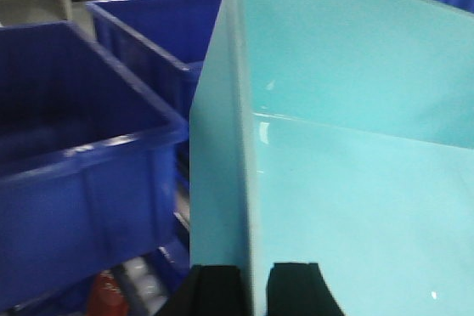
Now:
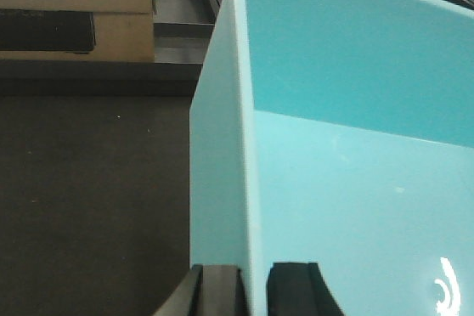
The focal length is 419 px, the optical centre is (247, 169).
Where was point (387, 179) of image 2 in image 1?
[413, 182]
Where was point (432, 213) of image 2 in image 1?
[458, 216]
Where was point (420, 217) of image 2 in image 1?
[446, 219]
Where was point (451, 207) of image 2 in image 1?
out of view
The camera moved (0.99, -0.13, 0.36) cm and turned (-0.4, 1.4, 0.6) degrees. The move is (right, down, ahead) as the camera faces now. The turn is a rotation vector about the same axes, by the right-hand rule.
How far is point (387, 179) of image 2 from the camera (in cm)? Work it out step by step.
In image 1: (413, 182)
Lens distortion: small
Corrected for the turn = (413, 182) rotated by (0.4, -1.4, -0.6) degrees = (401, 177)
Shift in x = 401 − 387 = 14 px
Pixels from centre = 401 − 247 = 154 px
Depth = (focal length × move right − pixels from centre × move ahead) / shift = (419 × 0.99 − 154 × 0.36) / 14 = (414.81 − 55.44) / 14 = 359.37 / 14 = 25.7 cm
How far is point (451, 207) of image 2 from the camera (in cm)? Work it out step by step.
In image 1: out of view, so can't triangulate
Depth ≈ 27.9 cm
